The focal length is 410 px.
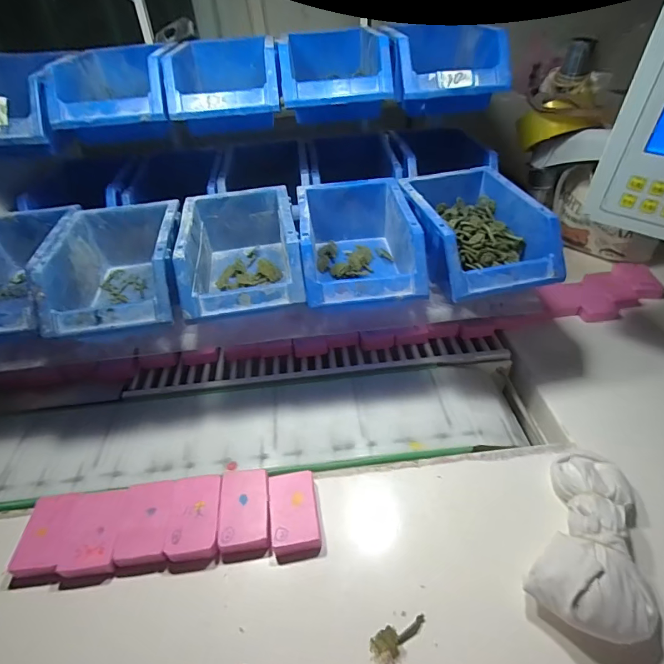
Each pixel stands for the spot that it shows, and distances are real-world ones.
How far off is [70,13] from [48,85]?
1.897 ft

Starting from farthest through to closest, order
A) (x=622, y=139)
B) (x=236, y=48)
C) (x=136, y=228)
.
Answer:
(x=236, y=48), (x=136, y=228), (x=622, y=139)

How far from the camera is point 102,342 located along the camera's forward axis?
0.424 meters

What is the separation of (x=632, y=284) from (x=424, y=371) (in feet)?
1.188

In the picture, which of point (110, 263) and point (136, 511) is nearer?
point (136, 511)

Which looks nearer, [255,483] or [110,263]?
[255,483]

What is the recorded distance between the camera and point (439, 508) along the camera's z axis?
39.3 centimetres

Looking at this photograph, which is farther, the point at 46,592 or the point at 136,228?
the point at 136,228

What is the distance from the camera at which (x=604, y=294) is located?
59.1cm

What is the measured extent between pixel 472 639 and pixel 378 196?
454 millimetres

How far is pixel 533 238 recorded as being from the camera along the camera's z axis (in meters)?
0.444

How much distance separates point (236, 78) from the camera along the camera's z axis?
0.580m

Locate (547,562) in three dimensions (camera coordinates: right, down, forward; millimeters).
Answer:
(167, 179, 320)

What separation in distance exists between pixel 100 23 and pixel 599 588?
3.940ft

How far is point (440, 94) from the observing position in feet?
1.543

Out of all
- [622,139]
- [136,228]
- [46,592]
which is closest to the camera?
[46,592]

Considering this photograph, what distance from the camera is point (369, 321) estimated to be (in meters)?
0.444

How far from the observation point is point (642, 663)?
0.993 feet

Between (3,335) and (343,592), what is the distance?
0.400 meters

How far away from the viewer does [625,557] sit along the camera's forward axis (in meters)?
0.314

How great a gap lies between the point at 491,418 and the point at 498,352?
0.110 meters

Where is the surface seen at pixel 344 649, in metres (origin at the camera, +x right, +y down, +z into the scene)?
(0.009, 0.242, 0.314)

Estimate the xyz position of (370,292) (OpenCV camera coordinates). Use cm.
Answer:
(3.8, -3.9, 41.1)
